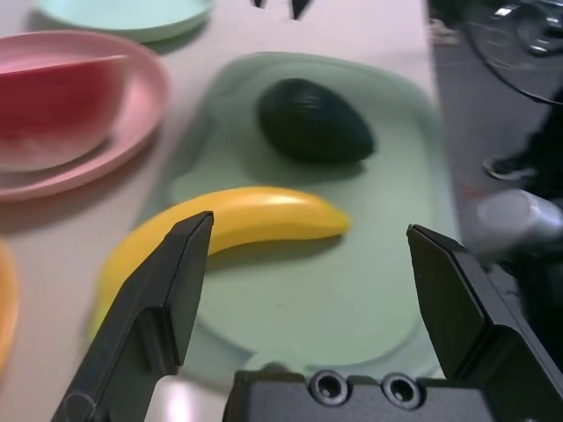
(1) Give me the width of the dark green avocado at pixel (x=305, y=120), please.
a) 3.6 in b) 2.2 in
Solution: b
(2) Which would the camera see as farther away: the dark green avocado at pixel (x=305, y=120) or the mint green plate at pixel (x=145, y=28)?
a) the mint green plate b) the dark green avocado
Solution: a
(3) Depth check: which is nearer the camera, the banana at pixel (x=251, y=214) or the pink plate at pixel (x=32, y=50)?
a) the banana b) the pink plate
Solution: a
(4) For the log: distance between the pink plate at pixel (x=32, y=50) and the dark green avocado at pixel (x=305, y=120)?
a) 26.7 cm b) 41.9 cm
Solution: a
